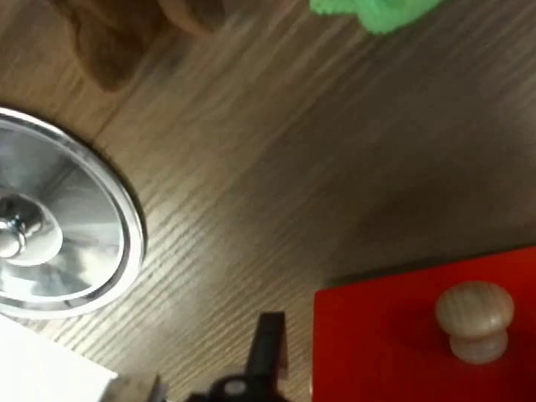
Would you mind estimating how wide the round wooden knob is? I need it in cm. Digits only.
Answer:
2.3
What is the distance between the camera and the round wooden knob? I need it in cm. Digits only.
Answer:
16.7
